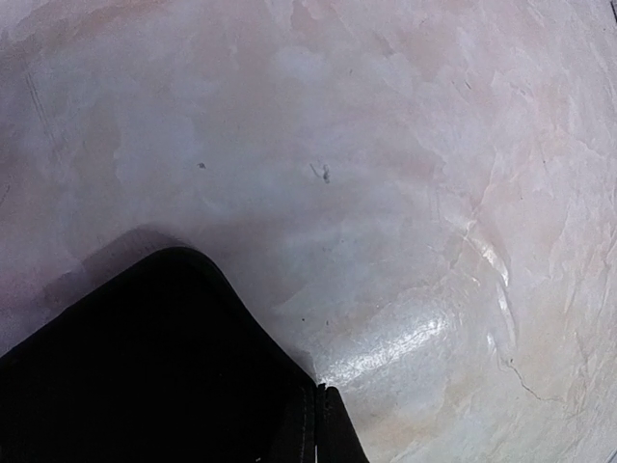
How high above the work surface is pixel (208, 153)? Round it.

about 0 centimeters

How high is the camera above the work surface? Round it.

about 10 centimeters

